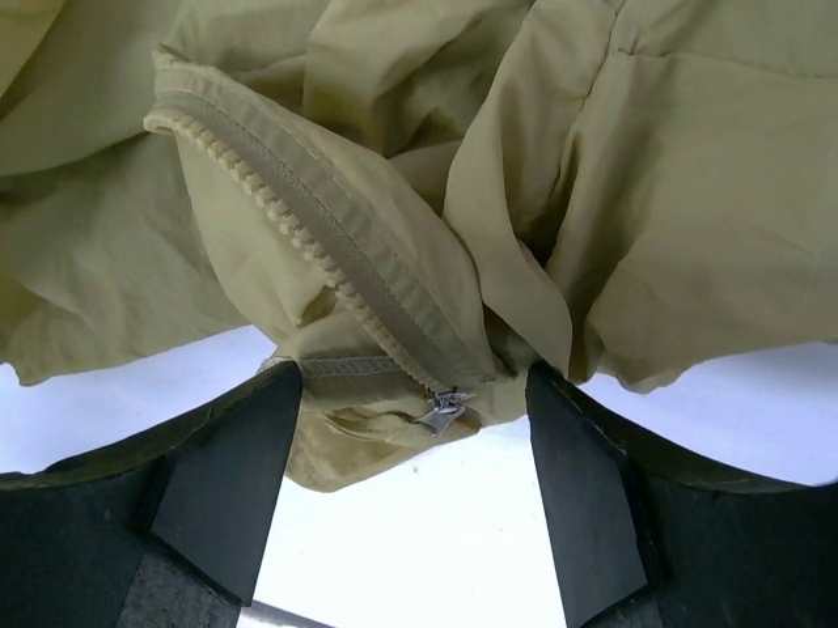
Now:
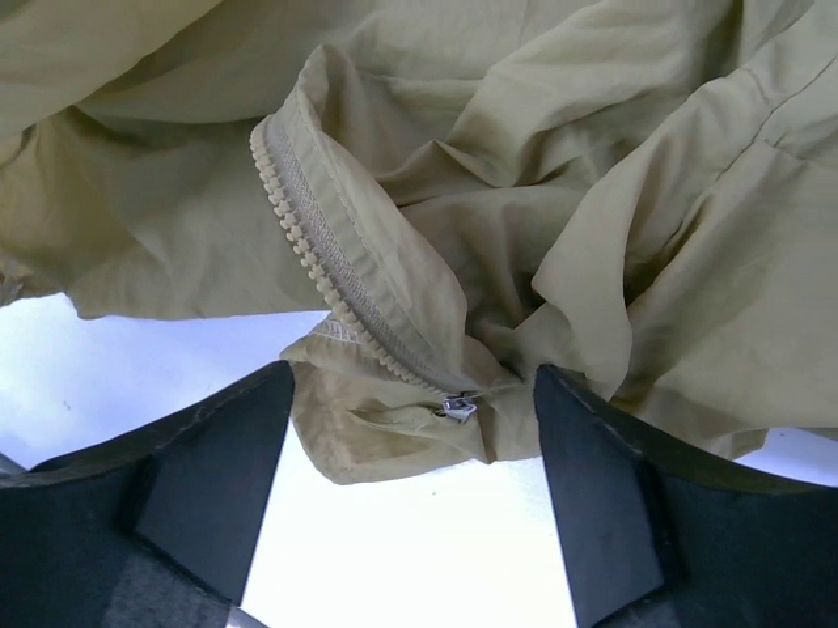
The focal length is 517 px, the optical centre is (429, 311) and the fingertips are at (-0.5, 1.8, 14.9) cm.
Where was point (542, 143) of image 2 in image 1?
[397, 101]
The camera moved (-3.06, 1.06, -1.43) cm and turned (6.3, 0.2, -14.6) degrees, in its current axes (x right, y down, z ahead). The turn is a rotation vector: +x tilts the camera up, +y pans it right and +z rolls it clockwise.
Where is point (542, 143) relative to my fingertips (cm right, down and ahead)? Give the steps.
Match in image 1: (397, 101)
Lens distortion: small
Without the rotation = (397, 101) rotated by (-6.3, -0.2, 14.6) degrees = (441, 163)
Parallax in x = 441 - 542 = -101 px
Pixels from centre = 441 - 429 = 12 px
Depth = (focal length × move right - pixels from centre × move ahead) / parallax = (517 × (-3.06) - 12 × (-1.43)) / (-101) = (-1582.02 - (-17.16)) / (-101) = -1564.86 / (-101) = 15.5 cm
Right of the camera = (x - centre x) × depth / focal length = (542 - 429) × 15.5 / 517 = 3.4 cm
Down from the camera = (y - centre y) × depth / focal length = (143 - 311) × 15.5 / 517 = -5.0 cm
From the fingertips = (right, down, depth) - fingertips = (3.4, -5.0, 15.5) - (-0.5, 1.8, 14.9) = (3.9, -6.8, 0.6) cm
Would the fingertips close on that exact spot? no
